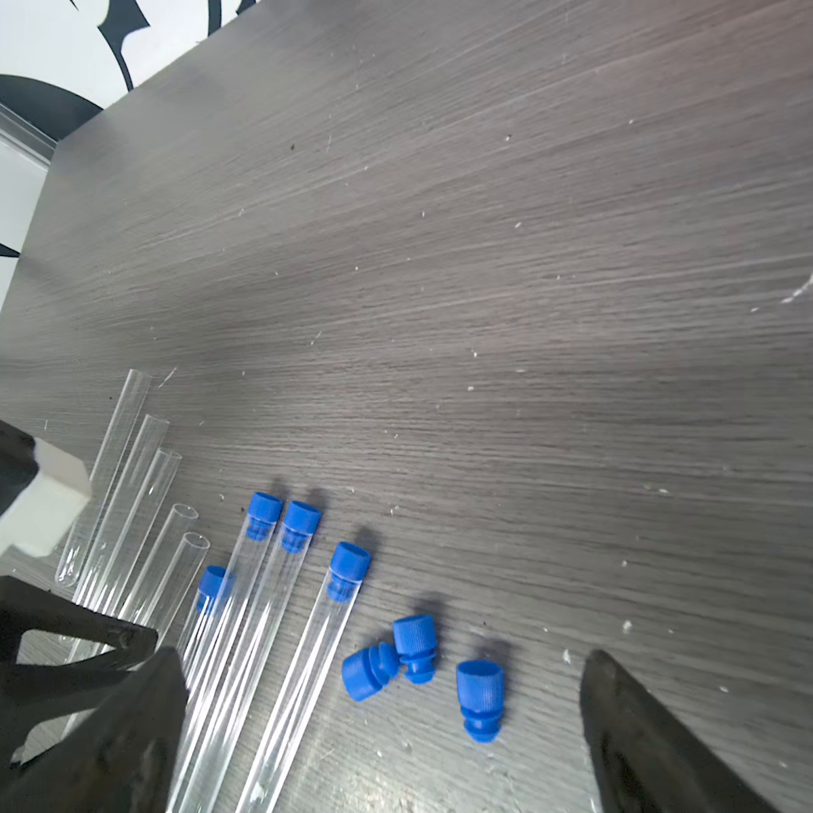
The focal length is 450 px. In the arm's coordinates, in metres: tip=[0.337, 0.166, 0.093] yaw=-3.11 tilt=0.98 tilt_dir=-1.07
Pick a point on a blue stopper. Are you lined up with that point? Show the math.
Blue stopper: at (480, 679)
Spot straight below the gripper: (529, 642)
Offset right in the image ~ -0.013 m
Offset up in the image ~ -0.011 m
Image right, in the arm's axes = (cos(yaw), sin(yaw)) = (cos(-3.11), sin(-3.11)) = (-1.000, -0.032)
Image up, in the arm's axes = (-sin(yaw), cos(yaw)) = (0.032, -1.000)
Move = offset right * image right + offset up * image up = -0.013 * (-1.000, -0.032) + (-0.011) * (0.032, -1.000) = (0.013, 0.011) m
Target = tip + move = (0.337, 0.166) + (0.013, 0.011) = (0.350, 0.177) m
Distance to move = sqrt(0.013**2 + 0.011**2) = 0.017 m
Lined up (within 0.02 m)? 0.017 < 0.02, so yes
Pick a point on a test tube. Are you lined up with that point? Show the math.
Test tube: at (348, 568)
Spot straight below the gripper: (529, 642)
Offset right in the image ~ -0.071 m
Offset up in the image ~ 0.023 m
Image right, in the arm's axes = (cos(yaw), sin(yaw)) = (cos(-3.11), sin(-3.11)) = (-1.000, -0.032)
Image up, in the arm's axes = (-sin(yaw), cos(yaw)) = (0.032, -1.000)
Move = offset right * image right + offset up * image up = -0.071 * (-1.000, -0.032) + 0.023 * (0.032, -1.000) = (0.072, -0.021) m
Target = tip + move = (0.337, 0.166) + (0.072, -0.021) = (0.409, 0.145) m
Distance to move = sqrt(0.072**2 + (-0.021)**2) = 0.075 m
Lined up (within 0.02 m)? 0.075 >= 0.02, so no
